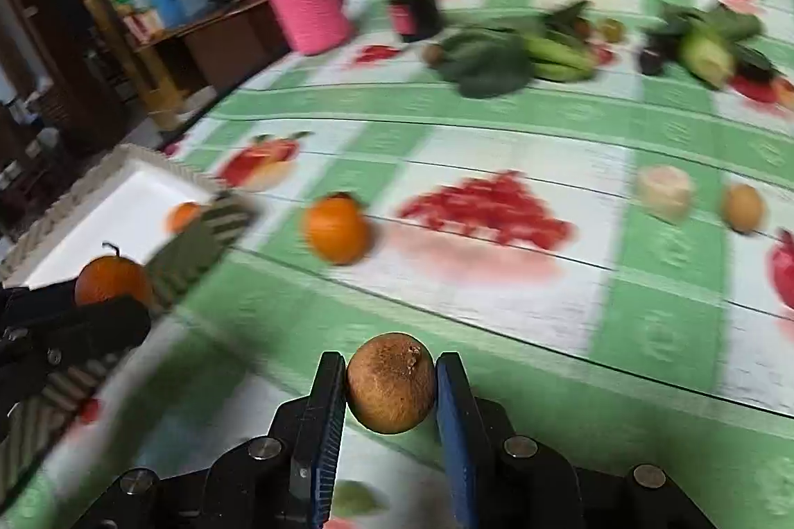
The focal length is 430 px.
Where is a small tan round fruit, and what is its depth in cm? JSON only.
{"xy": [392, 374], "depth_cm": 10.8}
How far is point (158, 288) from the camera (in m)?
0.233
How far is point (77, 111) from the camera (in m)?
2.839
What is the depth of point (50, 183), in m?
2.600
